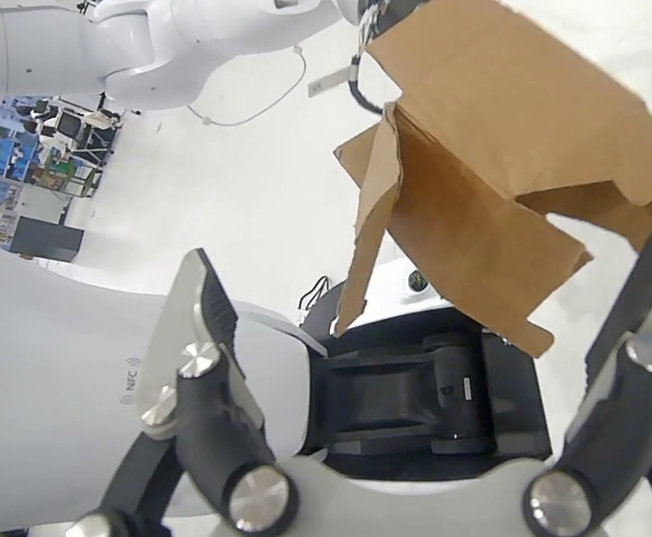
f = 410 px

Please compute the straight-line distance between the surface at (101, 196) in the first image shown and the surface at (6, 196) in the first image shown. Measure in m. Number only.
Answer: 0.89
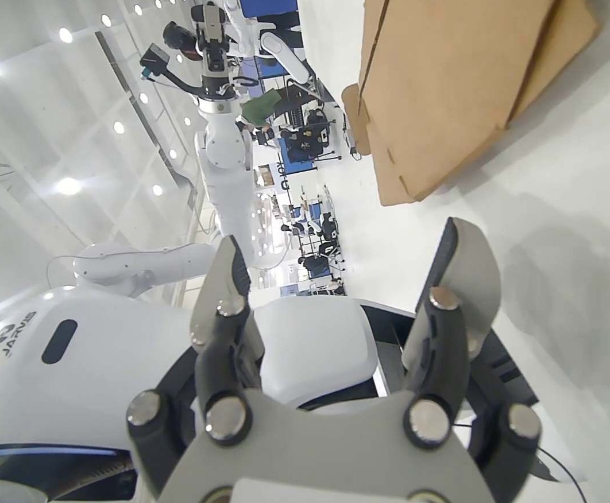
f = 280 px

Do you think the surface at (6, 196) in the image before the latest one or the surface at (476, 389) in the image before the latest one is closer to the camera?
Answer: surface at (476, 389) in the image before the latest one
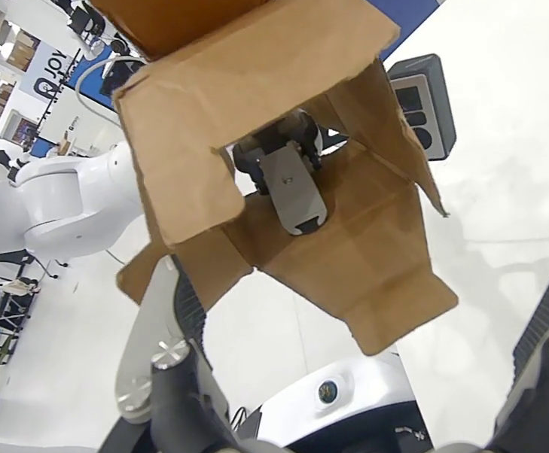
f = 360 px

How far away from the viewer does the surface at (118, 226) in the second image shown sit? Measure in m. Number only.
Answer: 5.29
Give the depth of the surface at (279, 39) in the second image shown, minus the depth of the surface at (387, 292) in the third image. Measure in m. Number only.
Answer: 2.25
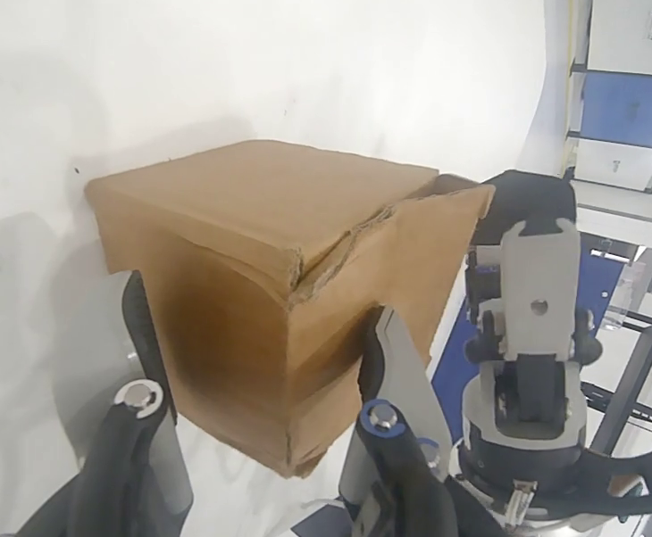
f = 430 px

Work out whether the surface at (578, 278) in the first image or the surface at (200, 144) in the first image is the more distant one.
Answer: surface at (200, 144) in the first image
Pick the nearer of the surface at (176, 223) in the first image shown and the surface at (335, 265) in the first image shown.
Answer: surface at (335, 265) in the first image shown
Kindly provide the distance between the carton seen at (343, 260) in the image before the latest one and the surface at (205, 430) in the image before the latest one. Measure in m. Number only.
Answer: 0.09
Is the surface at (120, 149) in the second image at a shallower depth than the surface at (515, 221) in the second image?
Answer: No
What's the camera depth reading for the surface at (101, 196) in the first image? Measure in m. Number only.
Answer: 5.08
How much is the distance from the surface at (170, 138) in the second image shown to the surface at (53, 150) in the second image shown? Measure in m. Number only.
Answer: 2.73
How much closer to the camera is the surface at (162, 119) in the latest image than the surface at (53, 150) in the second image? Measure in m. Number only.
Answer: 4.04
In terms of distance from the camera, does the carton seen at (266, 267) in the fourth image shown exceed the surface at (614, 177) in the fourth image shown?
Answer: No
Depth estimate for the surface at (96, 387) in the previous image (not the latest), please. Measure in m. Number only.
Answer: 2.84
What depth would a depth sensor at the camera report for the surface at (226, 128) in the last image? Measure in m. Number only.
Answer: 0.17
